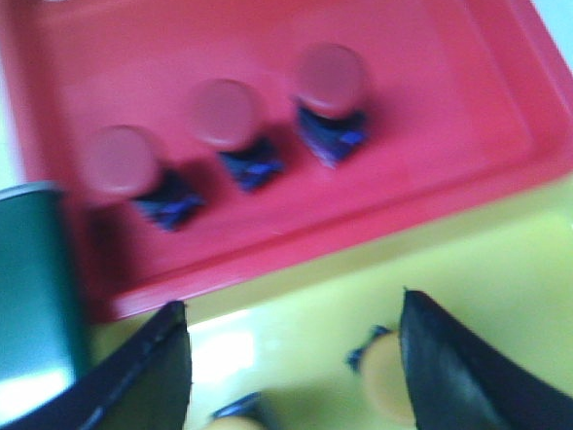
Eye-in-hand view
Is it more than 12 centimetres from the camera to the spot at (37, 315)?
yes
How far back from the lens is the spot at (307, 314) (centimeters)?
29.5 centimetres
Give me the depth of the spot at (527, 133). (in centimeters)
30.9 centimetres
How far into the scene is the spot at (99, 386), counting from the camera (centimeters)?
7.9 centimetres
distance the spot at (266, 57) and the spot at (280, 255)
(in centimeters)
15.0 centimetres
